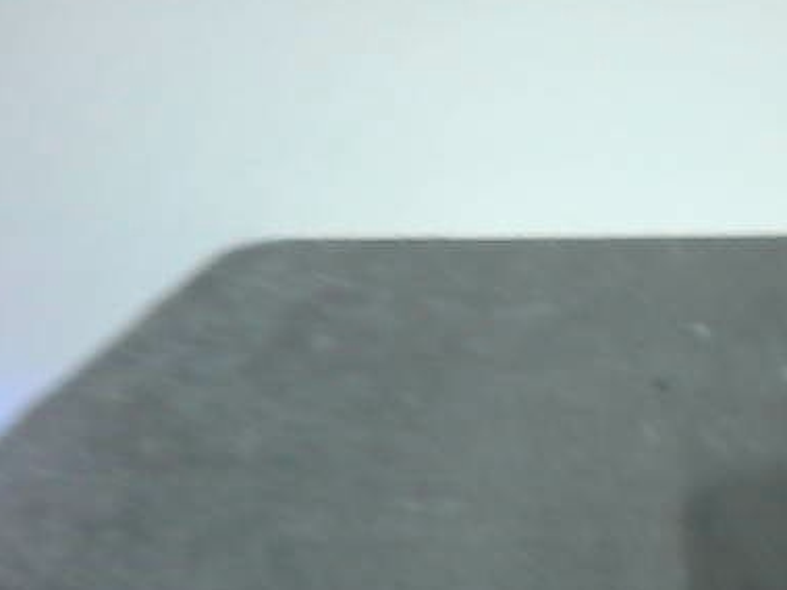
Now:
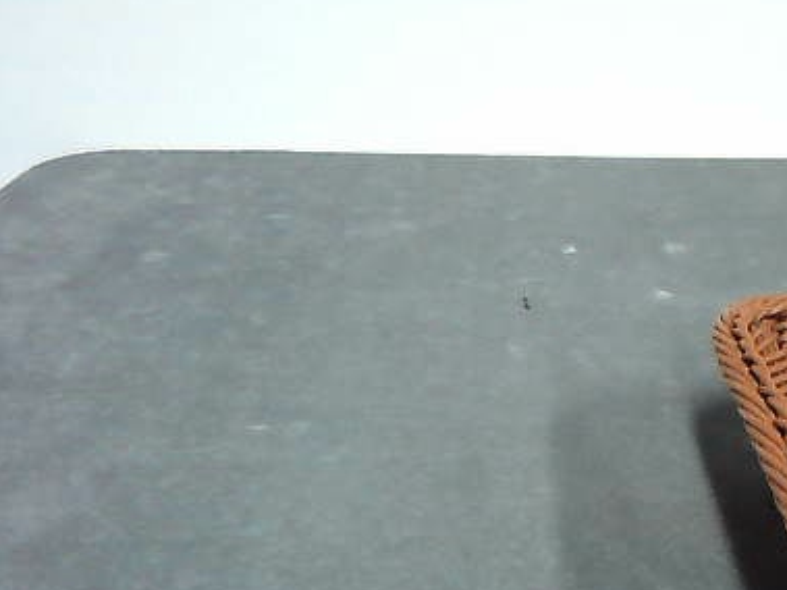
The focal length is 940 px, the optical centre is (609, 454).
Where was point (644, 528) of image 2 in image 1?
out of view
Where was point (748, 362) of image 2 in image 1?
out of view
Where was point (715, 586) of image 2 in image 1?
out of view
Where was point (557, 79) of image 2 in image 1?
[691, 165]
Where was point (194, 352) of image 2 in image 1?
[356, 432]
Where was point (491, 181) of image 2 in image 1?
[626, 263]
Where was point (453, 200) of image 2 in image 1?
[591, 283]
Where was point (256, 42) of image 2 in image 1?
[415, 141]
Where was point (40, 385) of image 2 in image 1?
[224, 463]
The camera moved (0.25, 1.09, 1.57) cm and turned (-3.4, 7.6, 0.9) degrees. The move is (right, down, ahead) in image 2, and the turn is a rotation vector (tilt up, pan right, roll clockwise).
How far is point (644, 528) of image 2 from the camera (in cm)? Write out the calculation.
Same point in image 1: out of view, so can't triangulate
Estimated depth: about 34.4 cm
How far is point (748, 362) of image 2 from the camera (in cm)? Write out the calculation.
Same point in image 1: out of view, so can't triangulate
Estimated depth: about 32.2 cm
